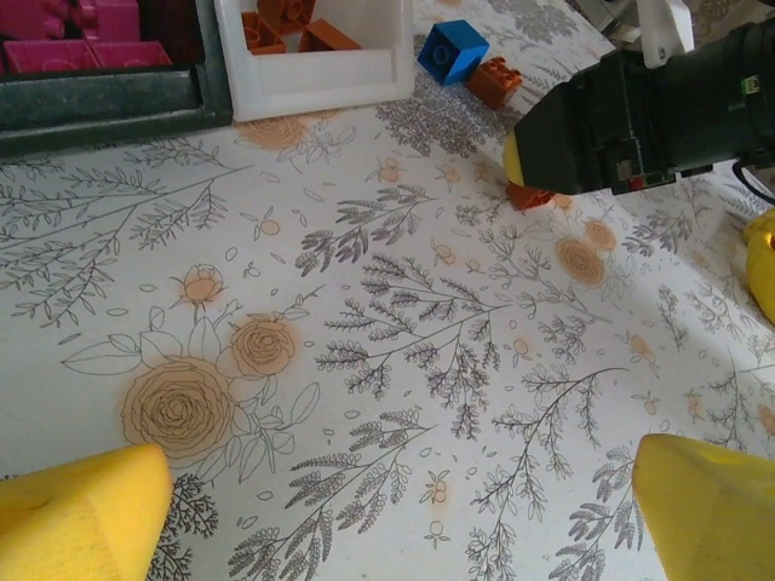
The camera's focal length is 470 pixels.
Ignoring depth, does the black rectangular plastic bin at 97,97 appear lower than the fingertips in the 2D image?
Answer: no
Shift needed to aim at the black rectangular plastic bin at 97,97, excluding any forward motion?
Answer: left: 4.8in / up: 2.4in
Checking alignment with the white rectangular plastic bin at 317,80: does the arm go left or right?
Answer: left
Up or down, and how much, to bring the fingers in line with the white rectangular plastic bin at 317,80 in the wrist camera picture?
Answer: up: 2.5in
